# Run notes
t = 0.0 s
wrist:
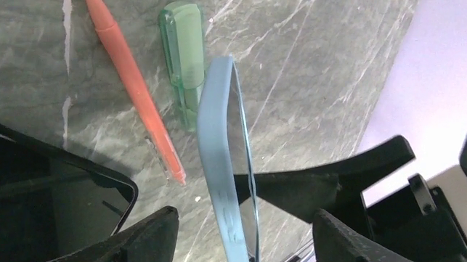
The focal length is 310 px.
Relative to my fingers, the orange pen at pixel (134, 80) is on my left.
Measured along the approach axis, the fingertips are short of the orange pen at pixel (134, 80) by 6.9 cm.
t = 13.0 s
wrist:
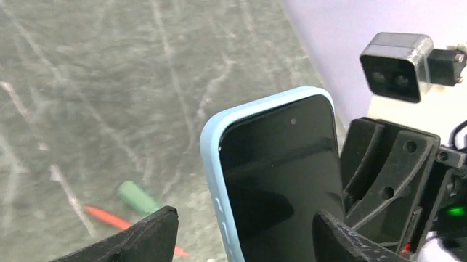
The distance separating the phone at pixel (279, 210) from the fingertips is 1.7 cm.
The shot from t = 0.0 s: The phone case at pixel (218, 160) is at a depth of 11.9 cm.
